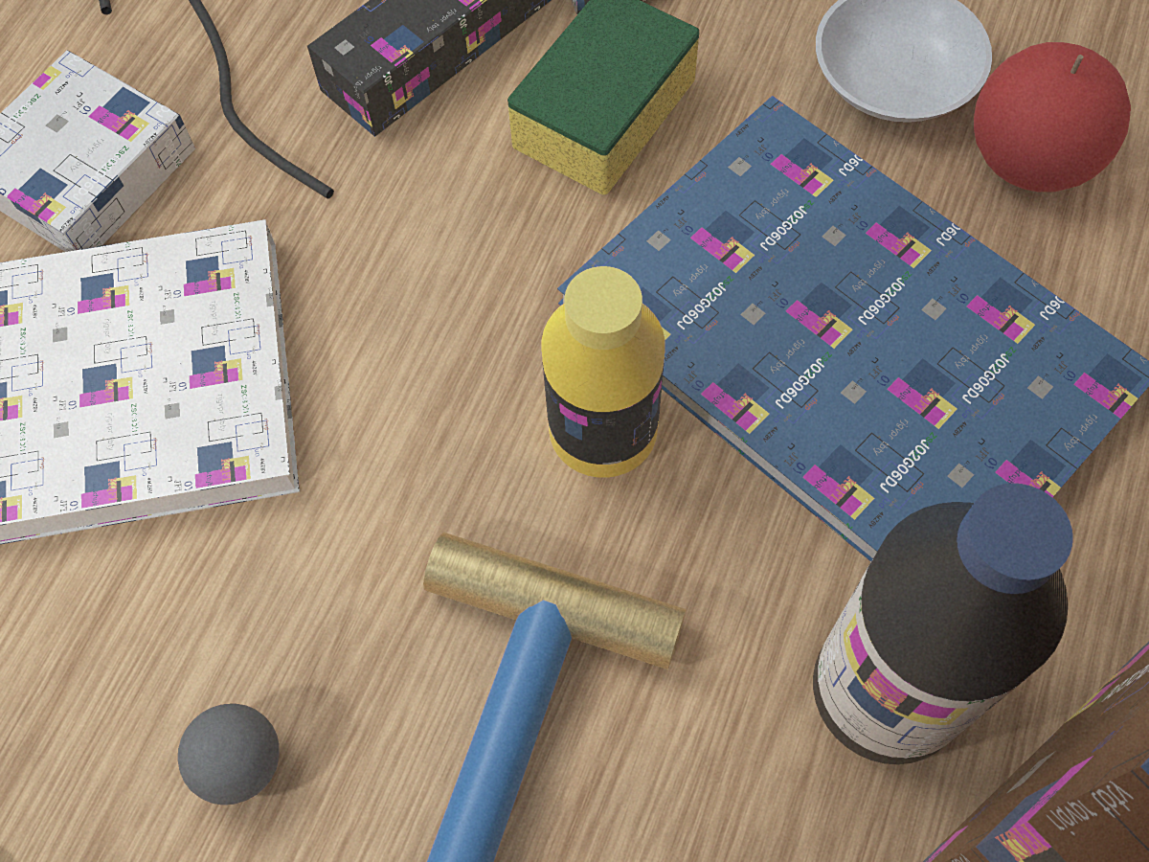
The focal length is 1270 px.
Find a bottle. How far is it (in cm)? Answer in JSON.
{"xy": [603, 374], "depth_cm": 50.5}
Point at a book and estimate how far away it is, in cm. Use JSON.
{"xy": [862, 334], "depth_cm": 59.8}
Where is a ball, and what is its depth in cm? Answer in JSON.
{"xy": [228, 754], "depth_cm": 49.6}
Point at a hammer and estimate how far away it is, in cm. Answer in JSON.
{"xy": [529, 670], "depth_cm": 52.2}
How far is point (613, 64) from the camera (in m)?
0.638
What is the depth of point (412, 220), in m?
0.647
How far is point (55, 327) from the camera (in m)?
0.601
